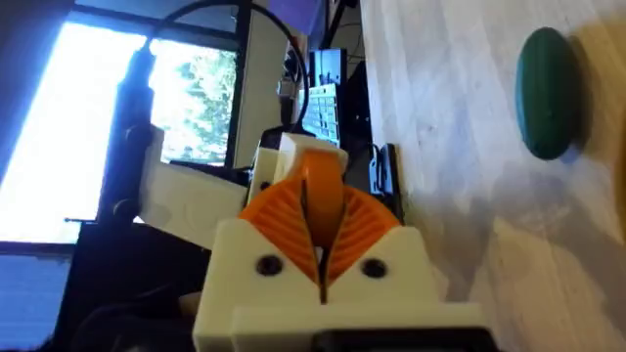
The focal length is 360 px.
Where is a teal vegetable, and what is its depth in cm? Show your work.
Location: (546, 93)
Edges: (550, 27), (550, 159)
Apparent span = 159 - 27 = 132 px
Physical span ≈ 8.7 cm
Distance from the camera = focal length × physical span / apparent span = 360 × 8.7 / 132 = 23.7 cm
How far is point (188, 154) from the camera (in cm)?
267.8
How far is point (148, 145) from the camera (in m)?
0.305
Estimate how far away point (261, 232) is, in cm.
13.1
